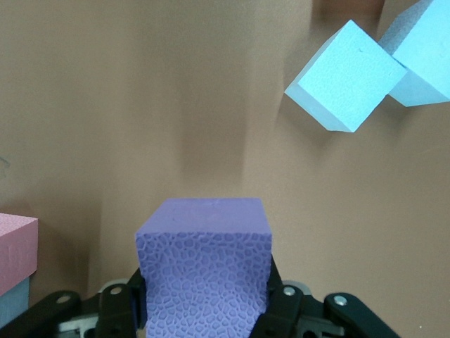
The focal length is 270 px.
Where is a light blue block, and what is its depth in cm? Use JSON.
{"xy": [346, 80], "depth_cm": 20.8}
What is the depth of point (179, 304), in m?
0.13
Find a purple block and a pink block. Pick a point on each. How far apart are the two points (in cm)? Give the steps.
Purple block: at (204, 249), depth ≈ 12.4 cm
Pink block: at (17, 229), depth ≈ 27.2 cm
Difference across the image ≈ 20.2 cm
Depth difference = 27.2 − 12.4 = 14.8 cm
Total distance = √(difference across the image² + depth difference²) = √(20.2² + 14.8²) = 25.0 cm
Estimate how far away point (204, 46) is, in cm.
26.3
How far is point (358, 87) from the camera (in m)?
0.21
